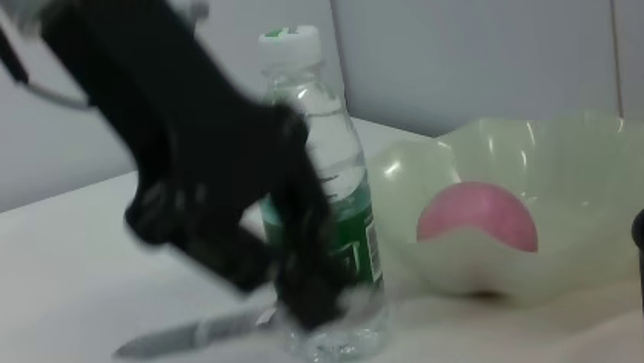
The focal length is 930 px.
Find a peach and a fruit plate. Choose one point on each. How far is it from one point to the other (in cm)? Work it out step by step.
Peach: at (478, 222), depth ≈ 51.9 cm
Fruit plate: at (572, 163), depth ≈ 63.1 cm
Offset in the image plane ≈ 9.5 cm
Depth offset = 63.1 − 51.9 = 11.2 cm
Total distance = √(offset in the image plane² + depth offset²) = √(9.5² + 11.2²) = 14.7 cm
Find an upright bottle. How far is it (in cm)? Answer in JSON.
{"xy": [325, 209], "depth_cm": 38.2}
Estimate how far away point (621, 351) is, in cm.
46.4
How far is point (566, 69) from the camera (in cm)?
69.7
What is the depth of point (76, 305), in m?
0.636
